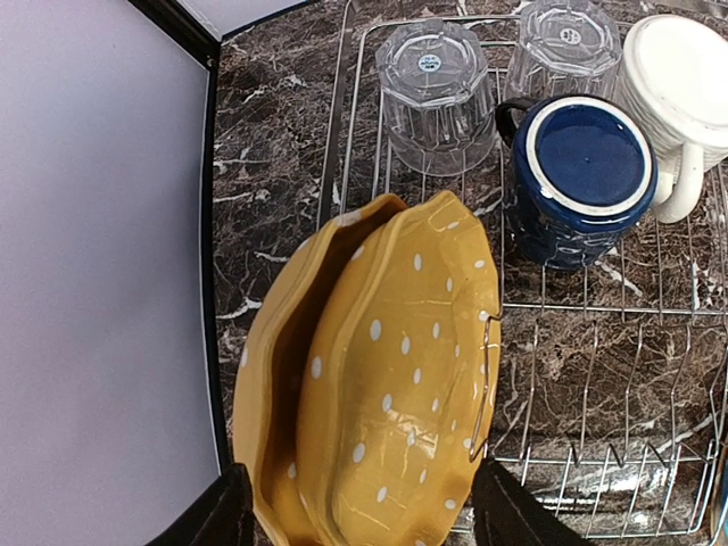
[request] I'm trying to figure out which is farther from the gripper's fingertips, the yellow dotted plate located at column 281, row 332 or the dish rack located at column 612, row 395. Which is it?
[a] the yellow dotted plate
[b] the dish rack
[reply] b
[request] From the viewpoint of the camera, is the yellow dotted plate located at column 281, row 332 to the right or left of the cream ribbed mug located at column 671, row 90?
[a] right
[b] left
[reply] b
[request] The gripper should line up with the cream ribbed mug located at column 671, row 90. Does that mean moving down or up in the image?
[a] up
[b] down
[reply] a
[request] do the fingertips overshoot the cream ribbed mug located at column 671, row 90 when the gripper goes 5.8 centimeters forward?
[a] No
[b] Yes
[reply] a
